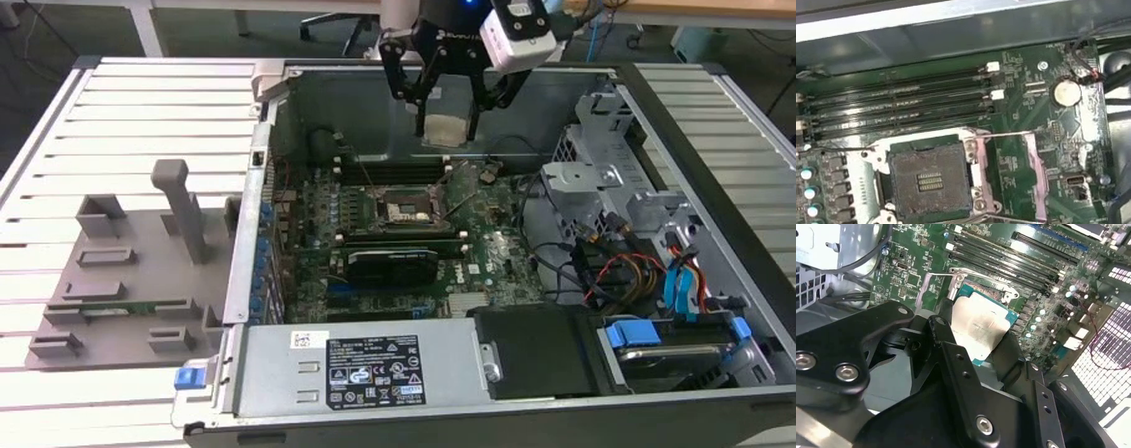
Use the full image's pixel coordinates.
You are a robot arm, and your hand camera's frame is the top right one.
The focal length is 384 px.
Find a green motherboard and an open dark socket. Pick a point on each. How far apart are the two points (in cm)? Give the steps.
Green motherboard: pixel (1074, 205), depth ≈ 30.2 cm
Open dark socket: pixel (929, 186), depth ≈ 29.8 cm
Gap in the image plane ≈ 11.4 cm
Depth gap = 30.2 - 29.8 = 0.4 cm
Straight-line distance = sqrt(gap in the image plane^2 + depth gap^2) = sqrt(11.4^2 + 0.4^2) = 11.4 cm
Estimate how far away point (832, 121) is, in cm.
29.7
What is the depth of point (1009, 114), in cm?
29.9
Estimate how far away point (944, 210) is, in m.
0.298
